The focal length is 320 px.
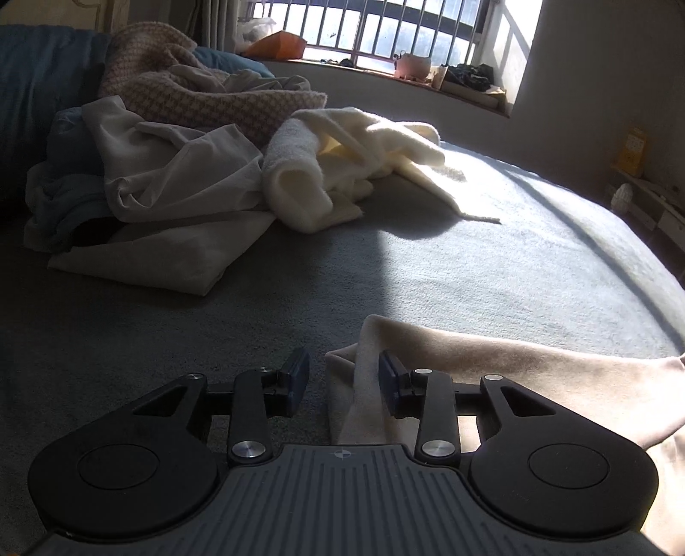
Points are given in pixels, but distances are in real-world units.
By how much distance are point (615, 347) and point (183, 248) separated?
0.457 m

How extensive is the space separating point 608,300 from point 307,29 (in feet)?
7.481

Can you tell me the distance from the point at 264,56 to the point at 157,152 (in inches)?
58.86

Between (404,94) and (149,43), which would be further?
(404,94)

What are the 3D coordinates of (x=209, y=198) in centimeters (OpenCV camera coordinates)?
(-11.7, -7.3, 25.5)

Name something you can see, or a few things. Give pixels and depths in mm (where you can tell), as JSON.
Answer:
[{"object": "cream towel", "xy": [342, 158], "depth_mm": 369}, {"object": "beige garment", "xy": [513, 372]}]

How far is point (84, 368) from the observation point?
154mm

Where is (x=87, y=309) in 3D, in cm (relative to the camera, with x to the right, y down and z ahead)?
(-19.8, 2.1, 19.0)

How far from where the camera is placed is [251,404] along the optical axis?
0.080 meters

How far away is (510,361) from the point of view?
0.626 ft

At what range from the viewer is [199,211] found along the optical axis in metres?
0.252

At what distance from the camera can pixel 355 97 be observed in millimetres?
1350

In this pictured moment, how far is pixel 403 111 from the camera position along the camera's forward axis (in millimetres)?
1373

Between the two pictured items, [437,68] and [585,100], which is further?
[437,68]

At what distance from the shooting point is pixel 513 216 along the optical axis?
1.612ft

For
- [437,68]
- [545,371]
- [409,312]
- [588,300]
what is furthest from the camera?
[437,68]

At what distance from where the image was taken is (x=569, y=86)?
1117mm

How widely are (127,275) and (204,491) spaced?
0.231m
